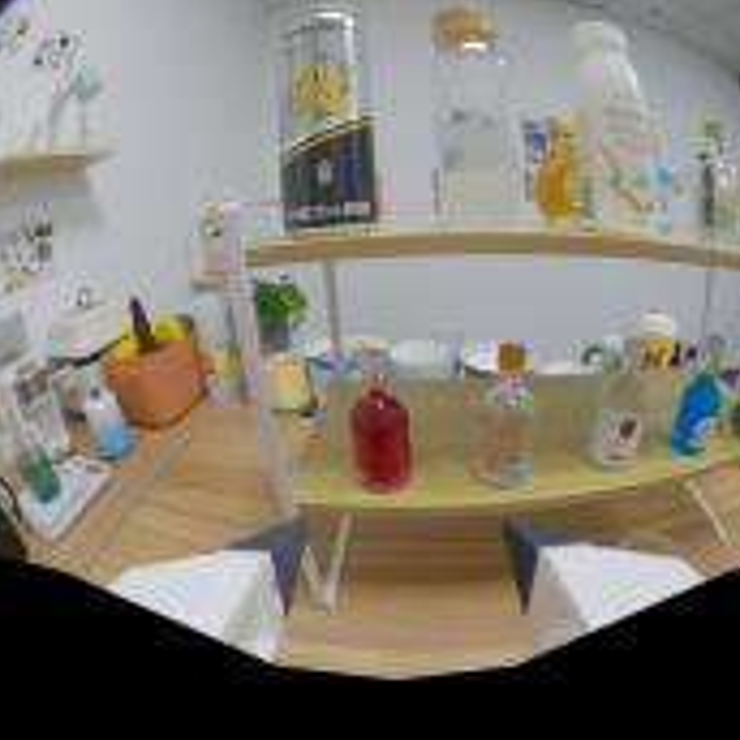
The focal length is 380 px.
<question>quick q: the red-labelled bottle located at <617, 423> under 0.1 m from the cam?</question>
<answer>No.</answer>
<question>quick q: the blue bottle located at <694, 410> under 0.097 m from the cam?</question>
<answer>No.</answer>
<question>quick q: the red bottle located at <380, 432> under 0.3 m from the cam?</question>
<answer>Yes.</answer>
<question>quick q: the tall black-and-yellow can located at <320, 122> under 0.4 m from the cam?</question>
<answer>Yes.</answer>
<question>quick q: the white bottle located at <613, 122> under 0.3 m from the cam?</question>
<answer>Yes.</answer>
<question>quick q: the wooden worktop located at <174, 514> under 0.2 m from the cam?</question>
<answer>No.</answer>
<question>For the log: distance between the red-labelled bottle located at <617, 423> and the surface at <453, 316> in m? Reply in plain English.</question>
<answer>Just about 1.868 m.</answer>
